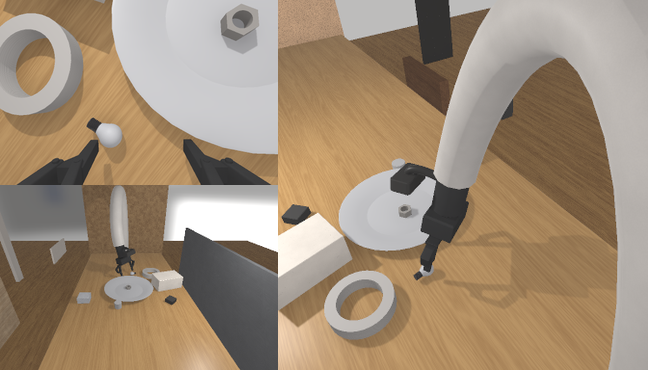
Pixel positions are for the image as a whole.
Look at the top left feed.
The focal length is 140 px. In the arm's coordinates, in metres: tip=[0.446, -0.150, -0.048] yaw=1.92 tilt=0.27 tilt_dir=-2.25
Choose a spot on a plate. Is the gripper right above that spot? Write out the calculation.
Plate: at (212, 67)
Going straight down, the gripper lands at: (143, 139)
Error right in the picture ≈ 0.071 m
Error up in the picture ≈ 0.073 m
Picture right, in the arm's axes = (cos(yaw), sin(yaw)) = (cos(1.92), sin(1.92)) = (-0.342, 0.940)
Picture up, in the arm's axes = (-sin(yaw), cos(yaw)) = (-0.940, -0.342)
Move = error right × picture right + error up × picture up = 0.071 × (-0.342, 0.940) + 0.073 × (-0.940, -0.342) = (-0.093, 0.042) m
Target = tip + move = (0.446, -0.150) + (-0.093, 0.042) = (0.353, -0.108) m
Length of the move = √((-0.093)² + 0.042²) = 0.102 m
Lined up (within 0.02 m)? 0.102 ≥ 0.02, so no
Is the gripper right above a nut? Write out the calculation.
Nut: at (242, 15)
Going straight down, the gripper lands at: (143, 139)
Error right in the picture ≈ 0.098 m
Error up in the picture ≈ 0.120 m
Picture right, in the arm's axes = (cos(yaw), sin(yaw)) = (cos(1.92), sin(1.92)) = (-0.342, 0.940)
Picture up, in the arm's axes = (-sin(yaw), cos(yaw)) = (-0.940, -0.342)
Move = error right × picture right + error up × picture up = 0.098 × (-0.342, 0.940) + 0.120 × (-0.940, -0.342) = (-0.146, 0.051) m
Target = tip + move = (0.446, -0.150) + (-0.146, 0.051) = (0.300, -0.099) m
Length of the move = √((-0.146)² + 0.051²) = 0.155 m
Lined up (within 0.02 m)? 0.155 ≥ 0.02, so no
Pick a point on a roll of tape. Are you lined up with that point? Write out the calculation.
Roll of tape: at (7, 58)
Going straight down, the gripper lands at: (143, 139)
Error right in the picture ≈ -0.163 m
Error up in the picture ≈ 0.093 m
Picture right, in the arm's axes = (cos(yaw), sin(yaw)) = (cos(1.92), sin(1.92)) = (-0.342, 0.940)
Picture up, in the arm's axes = (-sin(yaw), cos(yaw)) = (-0.940, -0.342)
Move = error right × picture right + error up × picture up = -0.163 × (-0.342, 0.940) + 0.093 × (-0.940, -0.342) = (-0.032, -0.185) m
Target = tip + move = (0.446, -0.150) + (-0.032, -0.185) = (0.414, -0.335) m
Length of the move = √((-0.032)² + (-0.185)²) = 0.188 m
Lined up (within 0.02 m)? 0.188 ≥ 0.02, so no
